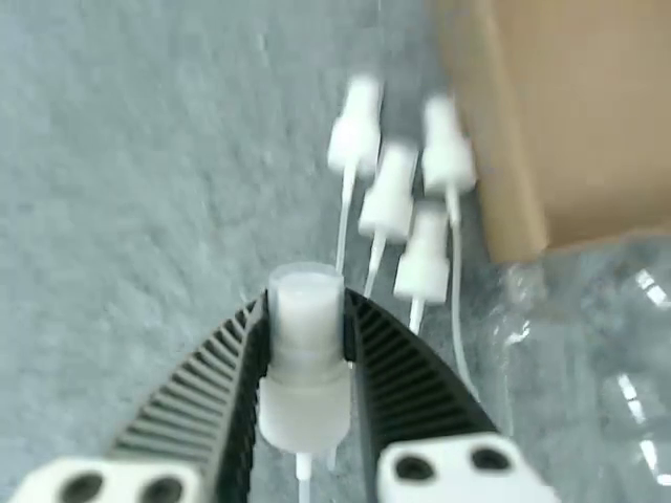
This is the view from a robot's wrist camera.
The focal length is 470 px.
The point at (x=171, y=292) is how far from the camera? Tell me briefly. Depth: 21.6 cm.
If I'm looking through this camera, how far away is the point at (x=363, y=366)? Tell me briefly. 10.4 cm or so.
Is the point at (x=36, y=228) nearer than 14 cm to the camera or not? Nope.
Where along the depth axis is the point at (x=332, y=264), counting from the camera? Tell me briefly. Approximately 21.3 cm.
depth from camera for the point at (x=544, y=33)
Tell me briefly. 22.1 cm.
